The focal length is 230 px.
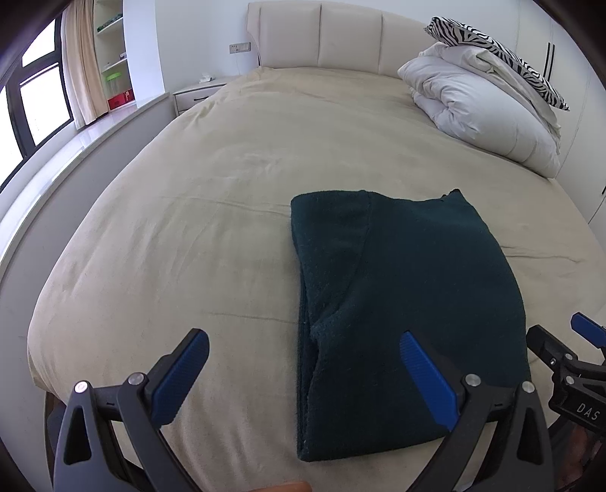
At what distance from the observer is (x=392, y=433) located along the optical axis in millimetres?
101

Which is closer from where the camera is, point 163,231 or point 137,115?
point 163,231

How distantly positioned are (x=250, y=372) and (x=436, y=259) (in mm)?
175

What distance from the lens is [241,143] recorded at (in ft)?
1.13

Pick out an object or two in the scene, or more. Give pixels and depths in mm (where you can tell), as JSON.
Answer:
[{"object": "folded white duvet", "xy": [484, 117]}, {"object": "padded headboard", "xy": [333, 34]}, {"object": "dark green knitted garment", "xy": [401, 302], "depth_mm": 155}, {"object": "beige bed", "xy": [212, 211], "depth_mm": 237}, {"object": "nightstand", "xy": [197, 94], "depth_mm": 1150}, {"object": "zebra-print pillow", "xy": [499, 45]}]

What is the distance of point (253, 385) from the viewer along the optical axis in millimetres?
138

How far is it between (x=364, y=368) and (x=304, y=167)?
263 mm

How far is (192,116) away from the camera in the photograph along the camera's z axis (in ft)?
1.52

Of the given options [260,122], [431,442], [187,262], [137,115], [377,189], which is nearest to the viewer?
[431,442]

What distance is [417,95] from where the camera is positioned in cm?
69.7

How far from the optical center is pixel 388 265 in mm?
174

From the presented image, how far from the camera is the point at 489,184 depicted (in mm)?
337

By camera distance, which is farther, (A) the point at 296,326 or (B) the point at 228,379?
(A) the point at 296,326

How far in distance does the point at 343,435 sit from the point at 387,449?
1.30 inches

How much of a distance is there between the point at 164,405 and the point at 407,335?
110 mm

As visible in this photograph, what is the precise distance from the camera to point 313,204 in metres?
0.21

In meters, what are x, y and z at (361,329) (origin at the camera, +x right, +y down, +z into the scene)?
(0.037, 0.042, 0.140)

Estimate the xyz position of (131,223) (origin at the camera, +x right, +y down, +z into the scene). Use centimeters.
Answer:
(-21.2, -4.9, 22.6)
